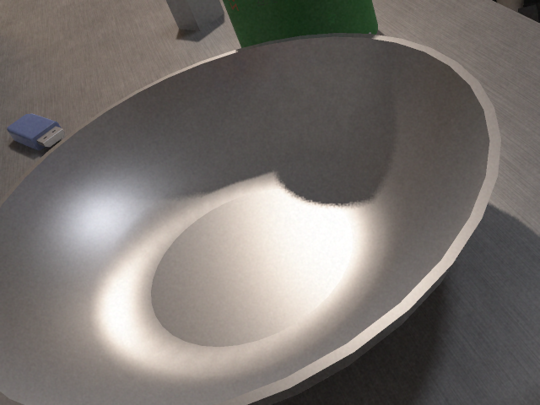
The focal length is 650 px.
**Question:** Depth reading at the bowl at (242, 224) (meters)? Reply in plain English.
**Answer:** 0.252 m.

**Question:** Is the separation between the point at (242, 332) and the camera under 0.13 m?
**Answer:** No.

**Question:** Which of these is closer to the viewer: the plug at (35, 132) or the point at (129, 197)? Reply in plain English.
**Answer:** I'd say the point at (129, 197).

**Question:** Give the depth of the point at (282, 105) relative to the camera. In meters, please. Reply in plain English.
**Answer:** Around 0.276 m.

**Question:** How far do you reckon the plug at (35, 132) is from the point at (242, 332) (meters)? Reply in plain English.
**Answer:** I'd say 0.221 m.

**Question:** How far does the point at (129, 197) sit from the bowl at (242, 224) (meters)? Reply in plain English.
**Answer:** That's roughly 0.054 m.

